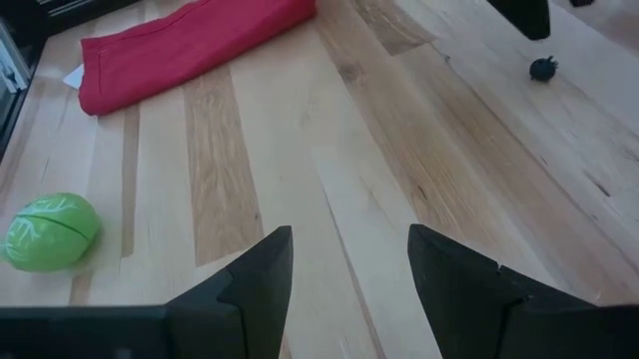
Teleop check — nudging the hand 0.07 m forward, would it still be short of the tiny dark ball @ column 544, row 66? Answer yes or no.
yes

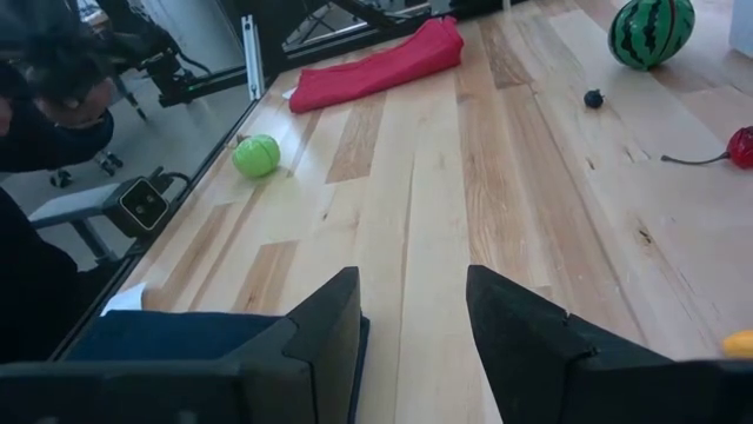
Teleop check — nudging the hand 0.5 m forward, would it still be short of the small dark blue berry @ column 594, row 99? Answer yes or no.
no

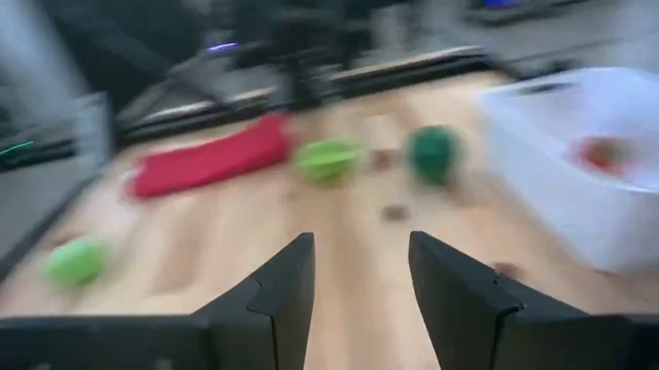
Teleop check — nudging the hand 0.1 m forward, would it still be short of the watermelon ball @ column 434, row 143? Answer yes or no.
yes

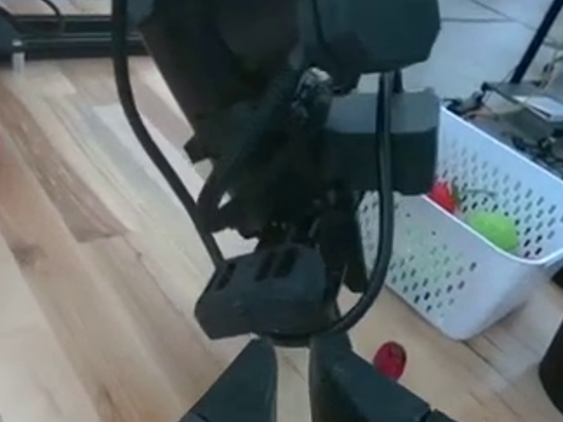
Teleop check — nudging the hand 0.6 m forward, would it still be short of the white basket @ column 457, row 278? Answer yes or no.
no

